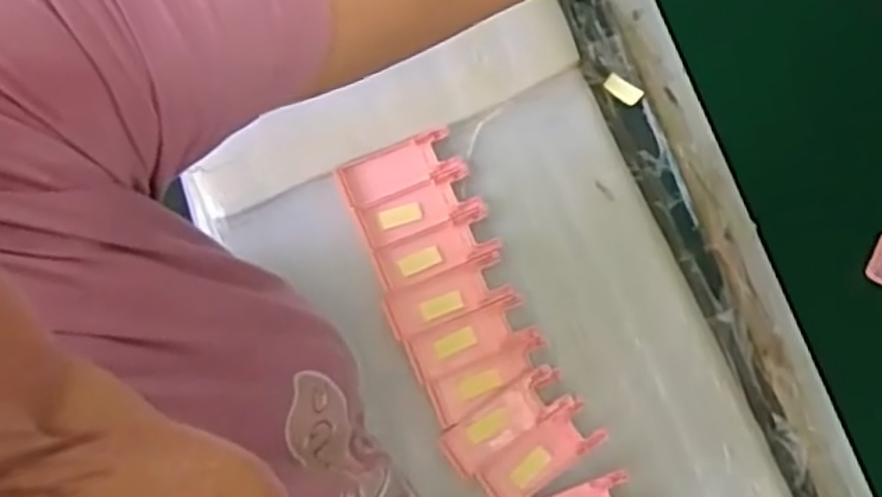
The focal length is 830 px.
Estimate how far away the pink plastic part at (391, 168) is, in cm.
70.4
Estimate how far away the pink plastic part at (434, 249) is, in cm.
70.0
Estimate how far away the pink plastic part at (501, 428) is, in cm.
65.4
